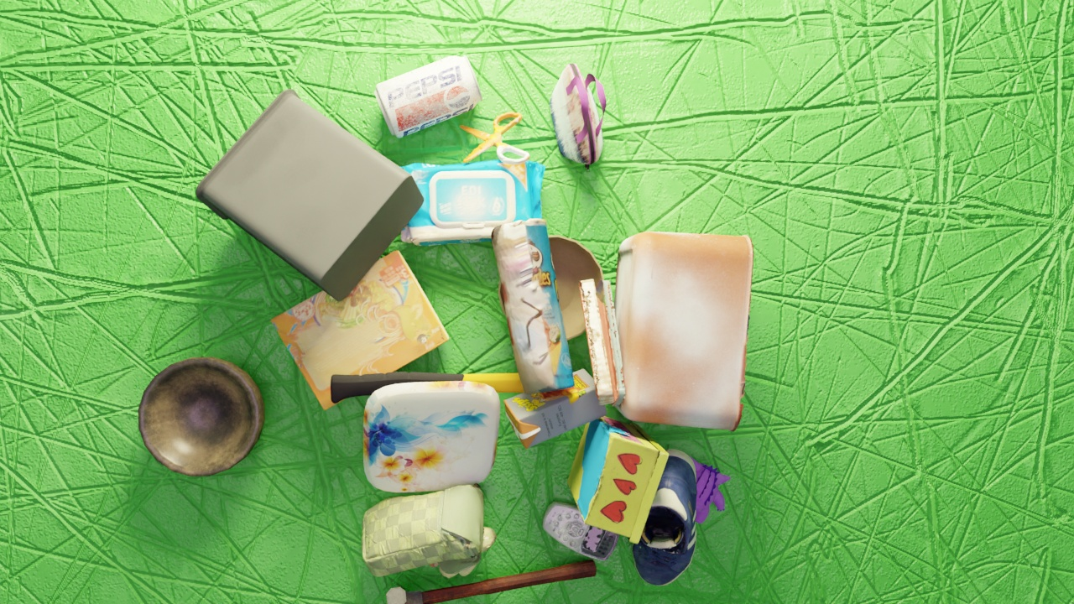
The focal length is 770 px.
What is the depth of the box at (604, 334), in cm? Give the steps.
Edge pixels: (594, 279), (613, 405)
Actual size across the view: about 16.8 cm
Size in pixels = sqrt((613 - 594)^2 + (405 - 279)^2) = 127 px
Depth = focal length * actual size / size in pixels = 770 * 16.8 / 127 = 101.9 cm
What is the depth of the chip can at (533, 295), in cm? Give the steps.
Edge pixels: (516, 221), (546, 391)
Actual size across the view: about 23.0 cm
Size in pixels = sqrt((546 - 516)^2 + (391 - 221)^2) = 173 px
Depth = focal length * actual size / size in pixels = 770 * 23.0 / 173 = 102.4 cm
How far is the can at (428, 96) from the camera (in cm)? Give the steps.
Edge pixels: (382, 113), (476, 76)
Actual size across the view: about 14.0 cm
Size in pixels = sqrt((476 - 382)^2 + (113 - 76)^2) = 101 px
Depth = focal length * actual size / size in pixels = 770 * 14.0 / 101 = 106.7 cm
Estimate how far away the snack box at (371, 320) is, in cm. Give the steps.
Edge pixels: (297, 367), (427, 295)
Actual size across the view: about 20.7 cm
Size in pixels = sqrt((427 - 297)^2 + (367 - 295)^2) = 149 px
Depth = focal length * actual size / size in pixels = 770 * 20.7 / 149 = 107.0 cm
